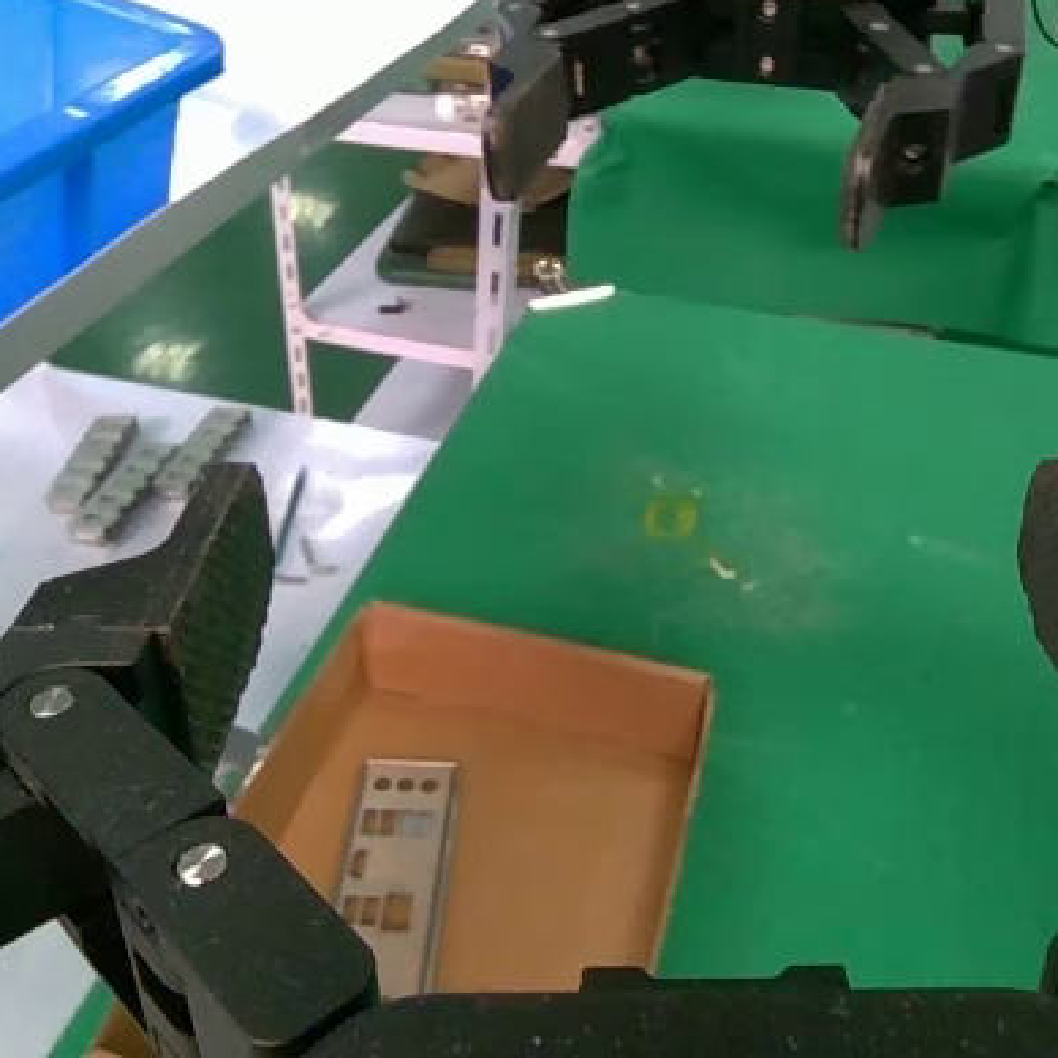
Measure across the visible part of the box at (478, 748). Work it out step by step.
Actual span ≈ 13.6 cm
Opposite edges: (440, 917), (506, 628)
Span in the image = sqrt((506 - 440)^2 + (917 - 628)^2) = 296 px
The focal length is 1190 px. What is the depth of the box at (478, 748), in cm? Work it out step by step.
Depth = focal length * actual span / span in the image = 1190 * 13.6 / 296 = 54.7 cm
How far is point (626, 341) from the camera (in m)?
0.92
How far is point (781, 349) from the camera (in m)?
0.92
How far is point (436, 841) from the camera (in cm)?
52.6
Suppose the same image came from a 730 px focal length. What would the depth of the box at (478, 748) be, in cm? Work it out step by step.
Depth = focal length * actual span / span in the image = 730 * 13.6 / 296 = 33.5 cm
